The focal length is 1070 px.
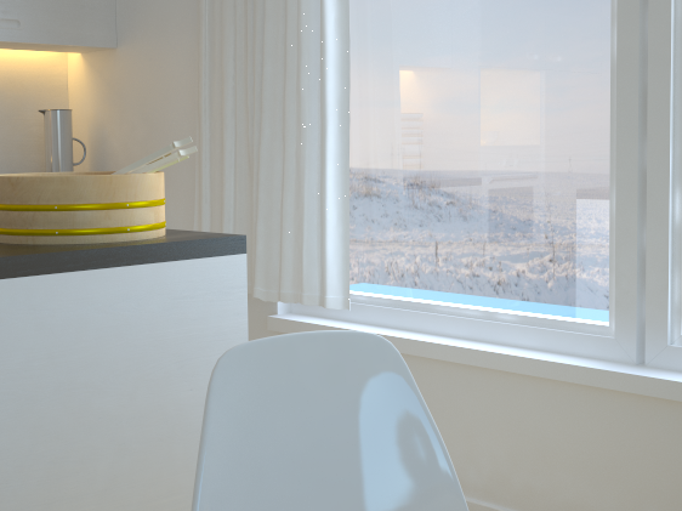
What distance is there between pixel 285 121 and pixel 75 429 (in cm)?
171

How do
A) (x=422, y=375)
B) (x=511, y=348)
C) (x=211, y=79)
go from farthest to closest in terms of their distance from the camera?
(x=211, y=79) > (x=422, y=375) > (x=511, y=348)

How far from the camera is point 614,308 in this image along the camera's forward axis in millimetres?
2950

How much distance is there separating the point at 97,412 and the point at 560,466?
57.9 inches

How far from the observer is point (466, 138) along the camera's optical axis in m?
3.27

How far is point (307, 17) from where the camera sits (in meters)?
3.45

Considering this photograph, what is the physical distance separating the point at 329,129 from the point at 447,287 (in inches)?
24.7

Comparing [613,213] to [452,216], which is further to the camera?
[452,216]

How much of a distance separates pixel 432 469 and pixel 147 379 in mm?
889

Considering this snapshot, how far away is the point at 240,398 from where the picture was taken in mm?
1333

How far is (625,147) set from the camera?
2867 mm

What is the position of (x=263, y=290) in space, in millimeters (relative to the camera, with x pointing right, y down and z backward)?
(-261, 118, -3624)

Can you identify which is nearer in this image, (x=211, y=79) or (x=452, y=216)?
(x=452, y=216)

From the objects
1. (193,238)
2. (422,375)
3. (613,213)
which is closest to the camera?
(193,238)

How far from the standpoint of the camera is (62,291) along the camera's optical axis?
199 centimetres

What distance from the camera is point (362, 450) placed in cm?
140

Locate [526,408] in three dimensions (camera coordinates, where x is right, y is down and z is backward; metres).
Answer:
(0.52, 0.43, -3.09)

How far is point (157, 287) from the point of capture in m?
2.14

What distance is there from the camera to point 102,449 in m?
2.08

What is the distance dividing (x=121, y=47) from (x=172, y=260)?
240cm

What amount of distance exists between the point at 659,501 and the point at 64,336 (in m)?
1.64

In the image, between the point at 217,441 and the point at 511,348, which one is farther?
the point at 511,348

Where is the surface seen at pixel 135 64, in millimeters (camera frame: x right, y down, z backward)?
(-830, -769, -4283)
